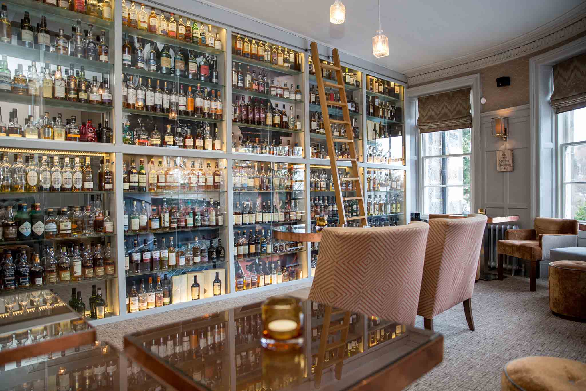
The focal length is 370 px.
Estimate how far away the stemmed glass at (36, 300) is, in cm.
186.1
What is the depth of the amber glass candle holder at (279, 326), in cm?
109.6
